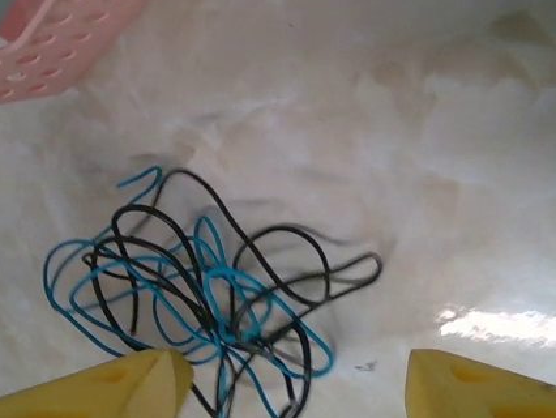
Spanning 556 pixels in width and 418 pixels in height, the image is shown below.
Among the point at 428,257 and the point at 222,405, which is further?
the point at 222,405

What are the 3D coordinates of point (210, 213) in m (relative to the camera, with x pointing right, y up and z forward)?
(-0.027, -0.002, 0.212)

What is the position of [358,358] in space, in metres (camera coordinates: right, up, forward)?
(0.029, -0.053, 0.185)

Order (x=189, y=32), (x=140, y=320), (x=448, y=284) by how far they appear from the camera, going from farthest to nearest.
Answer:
(x=140, y=320) → (x=189, y=32) → (x=448, y=284)

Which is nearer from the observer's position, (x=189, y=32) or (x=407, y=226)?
(x=407, y=226)

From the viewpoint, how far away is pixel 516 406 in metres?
0.072

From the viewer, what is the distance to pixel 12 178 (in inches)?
12.37

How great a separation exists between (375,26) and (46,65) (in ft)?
0.439

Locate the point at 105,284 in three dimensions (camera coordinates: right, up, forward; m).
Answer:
(-0.093, -0.040, 0.279)

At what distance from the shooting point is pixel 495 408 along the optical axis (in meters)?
0.071

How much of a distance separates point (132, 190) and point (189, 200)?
39mm

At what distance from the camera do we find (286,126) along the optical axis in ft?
0.577

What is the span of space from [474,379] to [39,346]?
34.5 cm

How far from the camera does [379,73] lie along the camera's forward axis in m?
0.150

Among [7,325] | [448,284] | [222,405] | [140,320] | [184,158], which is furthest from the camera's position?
[7,325]

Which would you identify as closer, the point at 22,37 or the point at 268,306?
the point at 22,37

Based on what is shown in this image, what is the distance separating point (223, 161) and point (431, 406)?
13.7 cm

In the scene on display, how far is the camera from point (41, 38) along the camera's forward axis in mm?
178

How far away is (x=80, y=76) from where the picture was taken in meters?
0.238

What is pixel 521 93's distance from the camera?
12.7cm

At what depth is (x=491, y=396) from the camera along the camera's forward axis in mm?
73

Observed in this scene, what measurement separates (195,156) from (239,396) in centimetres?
10.9

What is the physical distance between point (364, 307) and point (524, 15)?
10.3cm
